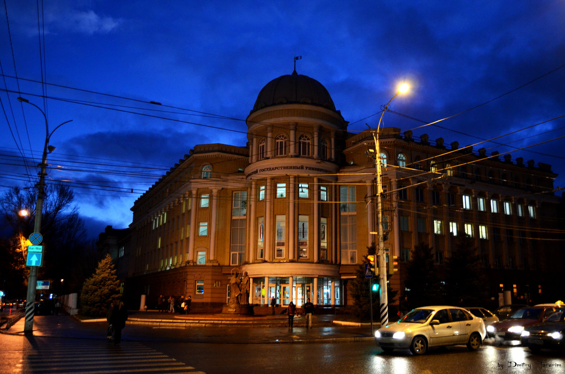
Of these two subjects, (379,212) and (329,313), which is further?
(329,313)

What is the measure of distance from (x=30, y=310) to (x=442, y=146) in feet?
140

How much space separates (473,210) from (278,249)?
22.6 meters

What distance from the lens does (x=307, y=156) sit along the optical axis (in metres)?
46.7

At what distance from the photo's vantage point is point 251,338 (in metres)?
21.0

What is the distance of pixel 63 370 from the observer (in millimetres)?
11414

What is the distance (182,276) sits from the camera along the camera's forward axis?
51812mm

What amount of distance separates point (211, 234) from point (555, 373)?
140 ft

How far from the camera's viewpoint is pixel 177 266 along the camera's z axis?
55500mm

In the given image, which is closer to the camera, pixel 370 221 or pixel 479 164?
pixel 370 221

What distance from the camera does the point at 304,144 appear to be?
158 feet

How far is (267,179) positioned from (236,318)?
1776 centimetres

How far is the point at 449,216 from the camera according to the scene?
50.0m

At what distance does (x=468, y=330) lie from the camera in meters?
15.7

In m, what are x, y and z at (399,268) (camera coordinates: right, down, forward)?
(10.91, 7.61, 43.69)

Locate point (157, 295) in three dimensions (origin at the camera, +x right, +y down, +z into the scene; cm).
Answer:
(-1637, 1418, 6159)

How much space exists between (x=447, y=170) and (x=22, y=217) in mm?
44035

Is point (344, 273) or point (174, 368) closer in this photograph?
point (174, 368)

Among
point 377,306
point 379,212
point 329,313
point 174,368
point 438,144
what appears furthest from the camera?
point 438,144

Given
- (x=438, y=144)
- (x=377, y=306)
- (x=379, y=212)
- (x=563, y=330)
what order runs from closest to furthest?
(x=563, y=330) → (x=379, y=212) → (x=377, y=306) → (x=438, y=144)

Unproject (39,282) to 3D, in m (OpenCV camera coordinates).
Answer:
(-14.78, 5.79, 28.62)

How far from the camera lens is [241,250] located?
166ft

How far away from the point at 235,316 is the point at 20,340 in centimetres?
1632
